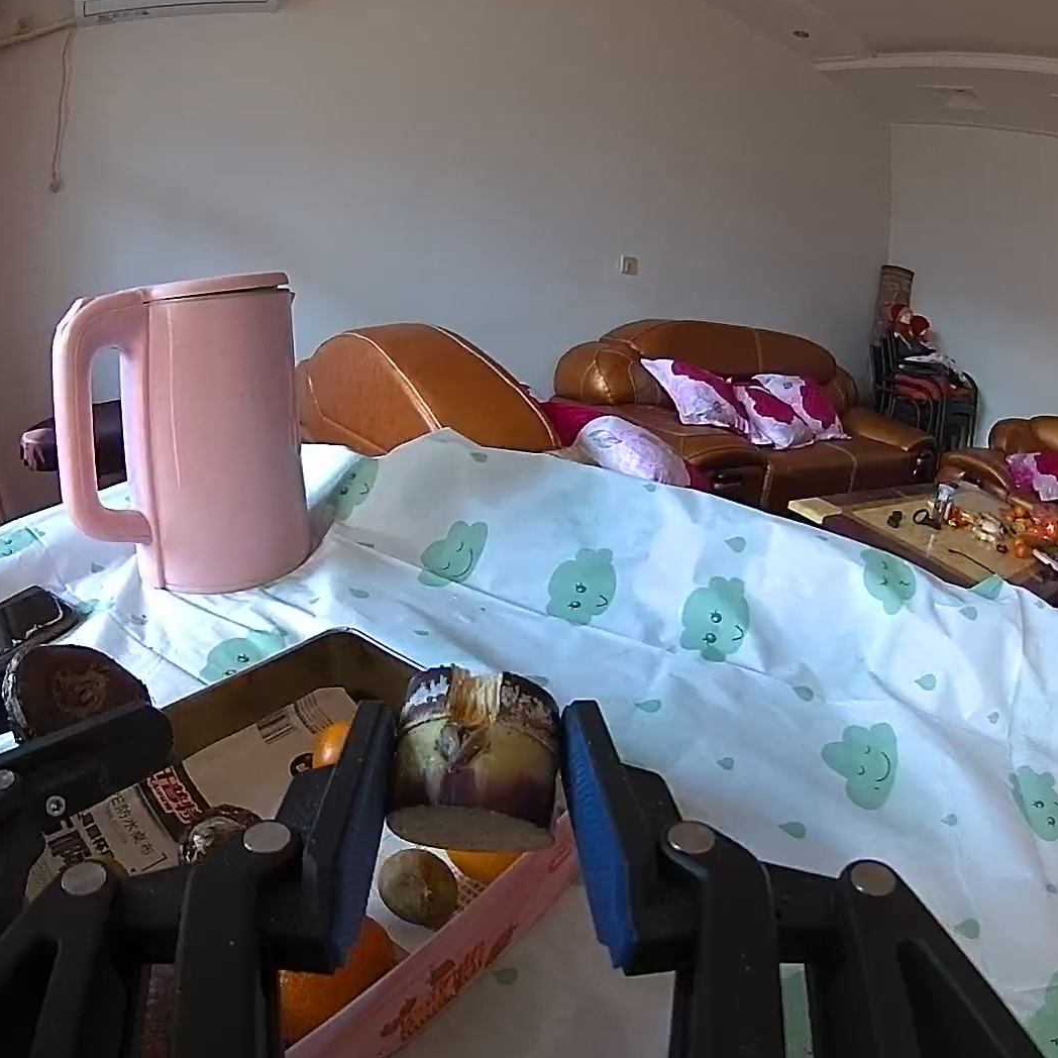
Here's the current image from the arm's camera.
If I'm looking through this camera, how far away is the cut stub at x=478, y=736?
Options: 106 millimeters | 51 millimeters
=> 106 millimeters
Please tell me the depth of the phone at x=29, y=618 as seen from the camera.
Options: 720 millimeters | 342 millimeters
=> 342 millimeters
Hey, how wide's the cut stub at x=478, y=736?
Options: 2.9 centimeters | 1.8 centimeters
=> 2.9 centimeters
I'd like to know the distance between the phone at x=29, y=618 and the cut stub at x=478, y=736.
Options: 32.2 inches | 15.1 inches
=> 15.1 inches
